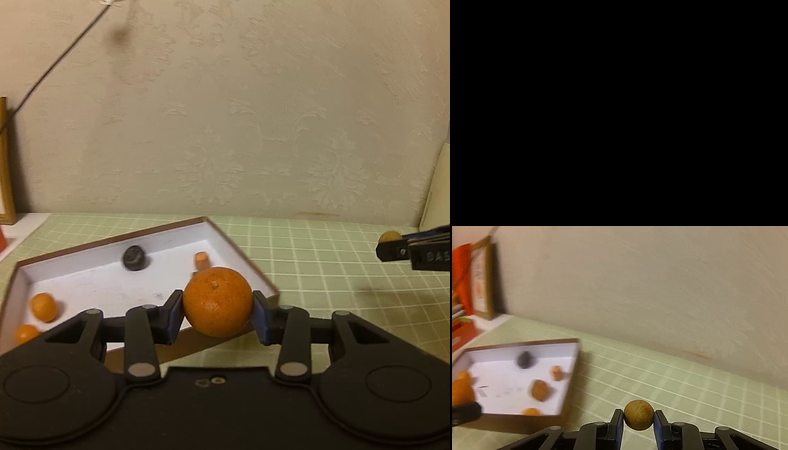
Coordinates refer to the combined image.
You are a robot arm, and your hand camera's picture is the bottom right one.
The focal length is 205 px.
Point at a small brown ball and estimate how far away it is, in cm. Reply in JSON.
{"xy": [639, 414], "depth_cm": 13.2}
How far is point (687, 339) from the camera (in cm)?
42.7
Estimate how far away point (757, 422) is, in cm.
28.1
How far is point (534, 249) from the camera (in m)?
0.49
